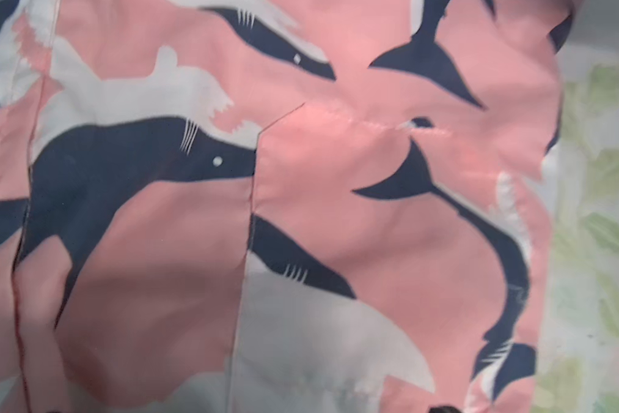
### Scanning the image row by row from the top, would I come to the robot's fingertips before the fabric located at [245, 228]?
No

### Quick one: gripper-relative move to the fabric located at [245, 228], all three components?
Left: 3 millimeters, up: 0 millimeters and forward: 68 millimeters

